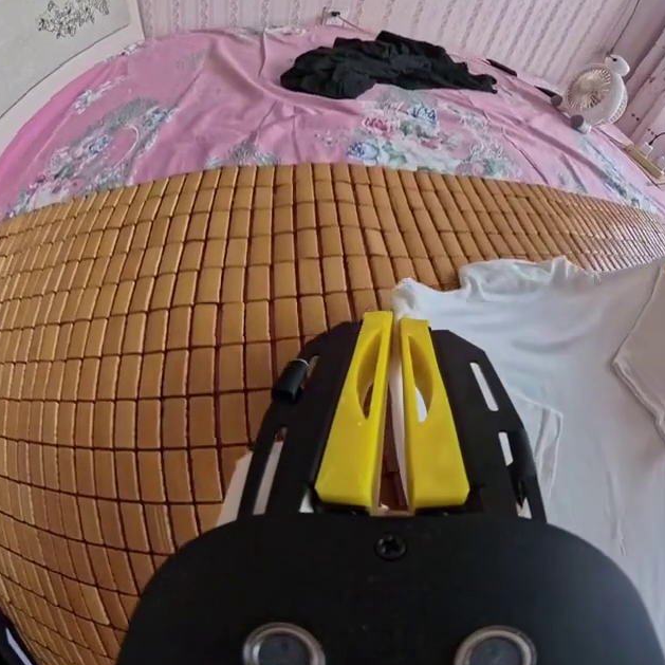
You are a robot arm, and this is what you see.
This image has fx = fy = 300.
Compared to point [213, 475], how much farther from the lens is point [187, 179]? Tell me briefly. -> 15.6cm, approximately.
Need depth of point [316, 305] from the camera. Tell me briefly. -> About 30.9cm.
What is the depth value of point [199, 414]? Tell me briefly. -> Roughly 25.7cm from the viewpoint.
Which is farther out, point [510, 109] or point [220, 427]? Answer in a sentence. -> Point [510, 109] is further.
how far is it point [220, 427] to point [316, 305]
Tell me briefly. -> roughly 15.1cm
Please tell me the depth of point [585, 251] as seen from the camera. Answer in a sentence. -> It's about 38.2cm away.
